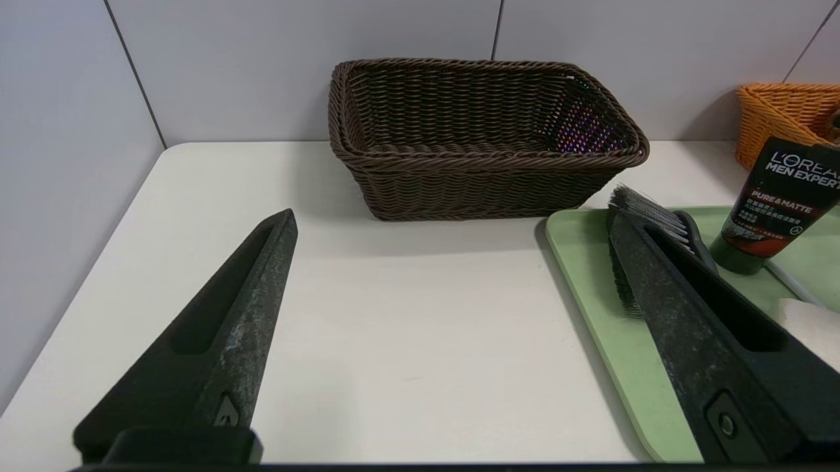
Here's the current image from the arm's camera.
The maximum extent of the brown basket is roughly 292 mm.
